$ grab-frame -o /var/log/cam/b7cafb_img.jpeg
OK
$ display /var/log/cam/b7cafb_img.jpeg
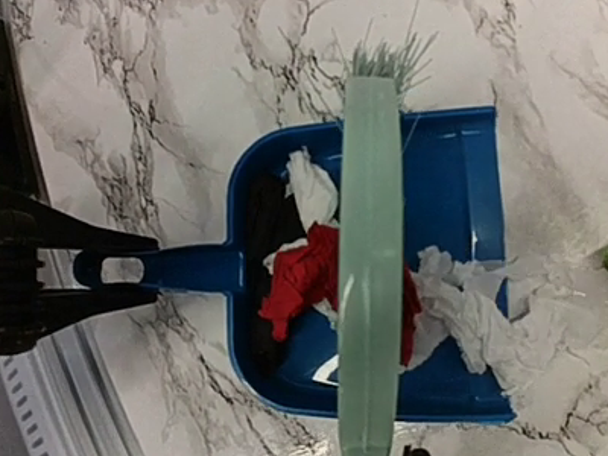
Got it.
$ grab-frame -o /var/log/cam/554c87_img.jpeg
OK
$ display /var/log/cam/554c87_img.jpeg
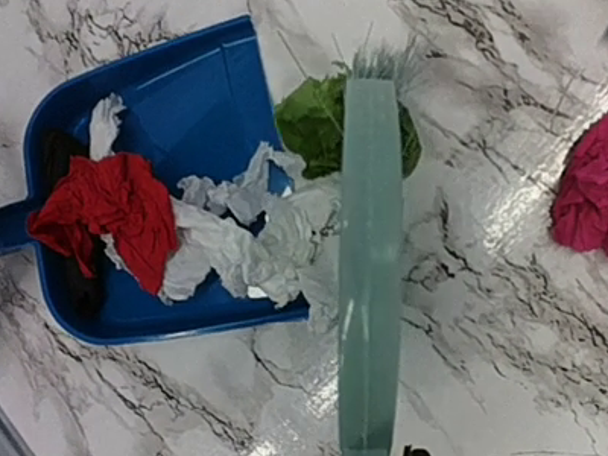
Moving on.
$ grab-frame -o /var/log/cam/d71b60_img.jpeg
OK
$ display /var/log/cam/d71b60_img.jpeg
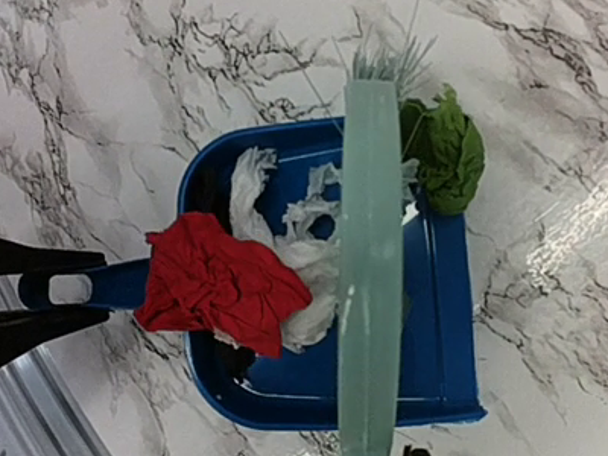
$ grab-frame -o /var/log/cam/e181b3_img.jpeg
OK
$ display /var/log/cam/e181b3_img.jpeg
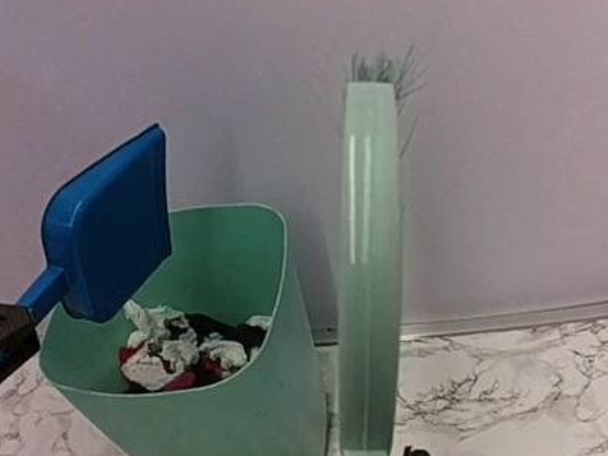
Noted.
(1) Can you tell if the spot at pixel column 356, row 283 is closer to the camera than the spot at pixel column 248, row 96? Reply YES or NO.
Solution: YES
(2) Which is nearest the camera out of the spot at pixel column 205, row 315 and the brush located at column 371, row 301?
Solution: brush located at column 371, row 301
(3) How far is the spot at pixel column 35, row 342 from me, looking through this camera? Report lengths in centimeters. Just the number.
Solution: 28.8
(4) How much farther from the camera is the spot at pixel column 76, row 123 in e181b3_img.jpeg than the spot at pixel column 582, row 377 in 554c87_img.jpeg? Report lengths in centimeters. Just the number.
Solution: 36.6
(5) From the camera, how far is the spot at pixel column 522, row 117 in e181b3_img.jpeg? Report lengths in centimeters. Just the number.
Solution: 48.0
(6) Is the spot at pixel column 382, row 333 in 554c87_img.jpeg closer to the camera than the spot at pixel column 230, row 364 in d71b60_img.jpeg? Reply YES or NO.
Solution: YES
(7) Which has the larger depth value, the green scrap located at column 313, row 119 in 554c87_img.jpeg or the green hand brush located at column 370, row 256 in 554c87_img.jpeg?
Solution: green scrap
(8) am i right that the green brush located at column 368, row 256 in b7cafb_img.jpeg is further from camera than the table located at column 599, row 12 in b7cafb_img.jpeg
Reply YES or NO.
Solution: NO
